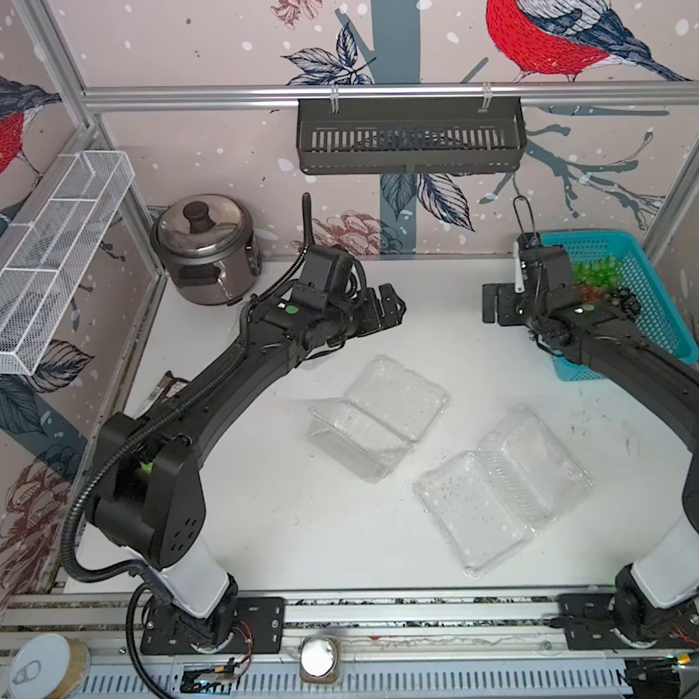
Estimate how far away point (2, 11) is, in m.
0.794
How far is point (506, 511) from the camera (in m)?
0.853
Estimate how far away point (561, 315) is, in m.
0.652
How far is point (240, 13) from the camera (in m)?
0.874
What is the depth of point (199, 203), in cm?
104.4
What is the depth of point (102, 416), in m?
1.037
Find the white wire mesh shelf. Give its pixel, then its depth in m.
(11, 332), 0.710 m
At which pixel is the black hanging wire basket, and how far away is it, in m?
(351, 135), 1.086 m
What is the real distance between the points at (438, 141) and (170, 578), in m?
0.895
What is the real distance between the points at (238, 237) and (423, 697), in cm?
82.8
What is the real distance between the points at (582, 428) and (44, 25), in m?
1.155
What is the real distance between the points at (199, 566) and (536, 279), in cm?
54.4
